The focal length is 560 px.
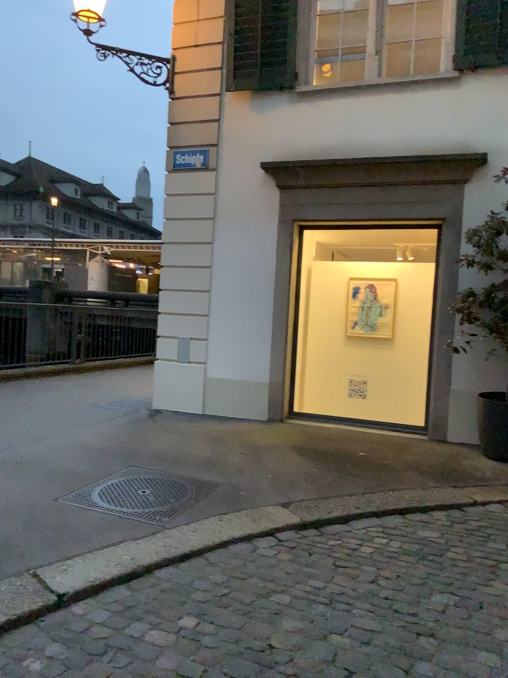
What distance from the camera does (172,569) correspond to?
2816 mm

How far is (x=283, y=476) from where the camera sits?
13.9 feet

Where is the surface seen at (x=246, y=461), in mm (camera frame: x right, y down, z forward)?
(-57, 1057, 4590)

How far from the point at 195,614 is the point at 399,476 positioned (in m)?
2.36

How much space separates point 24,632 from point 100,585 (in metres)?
0.40

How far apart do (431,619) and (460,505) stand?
158cm

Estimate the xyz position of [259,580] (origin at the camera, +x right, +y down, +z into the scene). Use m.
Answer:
(0.03, 1.21, 2.73)

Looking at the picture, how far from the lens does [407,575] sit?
9.26ft

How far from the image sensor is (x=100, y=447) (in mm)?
4684

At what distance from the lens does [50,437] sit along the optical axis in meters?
4.86

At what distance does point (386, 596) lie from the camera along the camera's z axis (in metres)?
2.61

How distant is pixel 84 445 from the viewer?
15.5 feet

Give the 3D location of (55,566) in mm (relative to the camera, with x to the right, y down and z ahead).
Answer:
(-972, 1157, 2762)

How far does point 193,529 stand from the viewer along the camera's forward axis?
3.25 meters

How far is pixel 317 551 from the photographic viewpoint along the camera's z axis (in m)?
3.07
